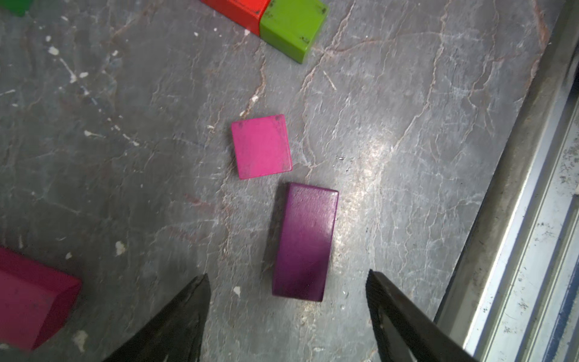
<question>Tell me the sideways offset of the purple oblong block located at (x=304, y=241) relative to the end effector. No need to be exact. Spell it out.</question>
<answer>right: one centimetre</answer>
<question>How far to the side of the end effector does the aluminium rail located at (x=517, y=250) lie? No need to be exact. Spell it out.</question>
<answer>right: sixteen centimetres</answer>
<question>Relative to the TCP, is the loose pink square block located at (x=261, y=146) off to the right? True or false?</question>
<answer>false</answer>
